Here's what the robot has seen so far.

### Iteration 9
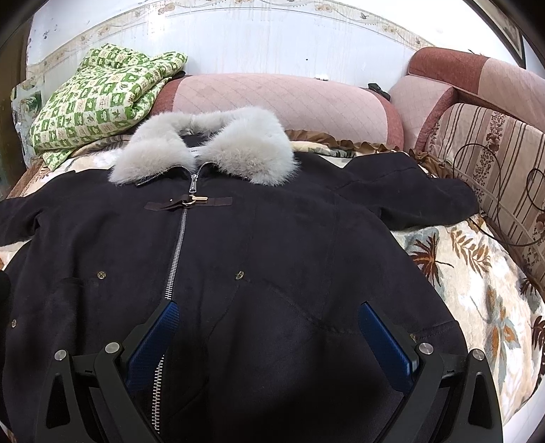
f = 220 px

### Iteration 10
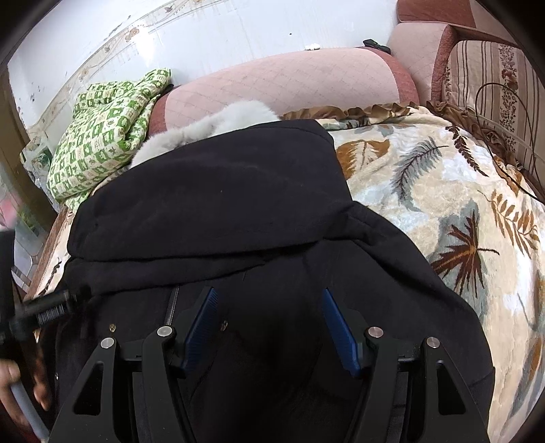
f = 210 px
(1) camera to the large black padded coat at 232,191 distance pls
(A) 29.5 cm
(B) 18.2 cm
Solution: (B)
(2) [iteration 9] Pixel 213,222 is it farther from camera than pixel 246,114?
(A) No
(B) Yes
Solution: (A)
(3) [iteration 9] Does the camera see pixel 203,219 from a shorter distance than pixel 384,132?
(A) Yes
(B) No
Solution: (A)
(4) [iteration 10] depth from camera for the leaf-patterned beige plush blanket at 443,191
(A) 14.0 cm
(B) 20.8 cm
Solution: (B)
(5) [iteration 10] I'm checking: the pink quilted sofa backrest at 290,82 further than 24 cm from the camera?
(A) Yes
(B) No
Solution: (A)
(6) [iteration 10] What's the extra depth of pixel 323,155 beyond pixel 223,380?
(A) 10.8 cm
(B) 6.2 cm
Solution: (A)
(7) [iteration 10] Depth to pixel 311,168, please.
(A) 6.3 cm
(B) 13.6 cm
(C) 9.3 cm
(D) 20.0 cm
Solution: (D)
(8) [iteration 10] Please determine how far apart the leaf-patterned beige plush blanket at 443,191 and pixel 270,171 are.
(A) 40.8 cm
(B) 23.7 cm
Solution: (B)
